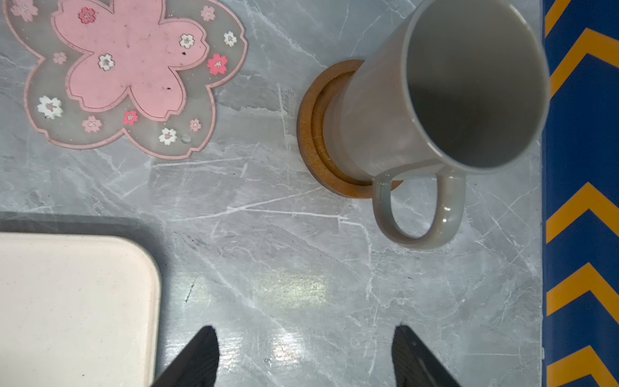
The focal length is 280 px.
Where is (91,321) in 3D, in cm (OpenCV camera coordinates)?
(-14.7, 8.1, 18.7)

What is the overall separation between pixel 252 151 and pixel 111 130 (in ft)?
0.32

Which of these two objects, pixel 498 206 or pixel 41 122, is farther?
pixel 498 206

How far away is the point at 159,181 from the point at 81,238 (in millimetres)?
56

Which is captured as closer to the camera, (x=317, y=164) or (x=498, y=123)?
(x=498, y=123)

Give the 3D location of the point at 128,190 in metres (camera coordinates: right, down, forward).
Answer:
(-0.129, -0.002, 0.194)

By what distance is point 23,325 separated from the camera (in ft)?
0.58

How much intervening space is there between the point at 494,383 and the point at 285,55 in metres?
0.34

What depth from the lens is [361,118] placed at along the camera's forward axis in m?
0.15

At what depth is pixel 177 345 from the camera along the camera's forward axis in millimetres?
203

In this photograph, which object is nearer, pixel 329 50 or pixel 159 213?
pixel 159 213

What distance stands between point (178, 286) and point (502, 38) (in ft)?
0.81

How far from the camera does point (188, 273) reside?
8.07 inches

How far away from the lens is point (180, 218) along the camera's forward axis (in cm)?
20.3

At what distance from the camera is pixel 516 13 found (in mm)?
130

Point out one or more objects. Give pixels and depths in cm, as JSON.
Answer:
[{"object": "tall grey cup", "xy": [452, 85], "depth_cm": 17.9}, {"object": "blue chevron wall", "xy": [602, 158], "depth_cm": 30.1}, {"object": "dark-brown wooden coaster", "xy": [316, 127], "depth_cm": 22.0}]

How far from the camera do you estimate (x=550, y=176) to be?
349 mm

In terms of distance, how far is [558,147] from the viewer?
1.118 feet
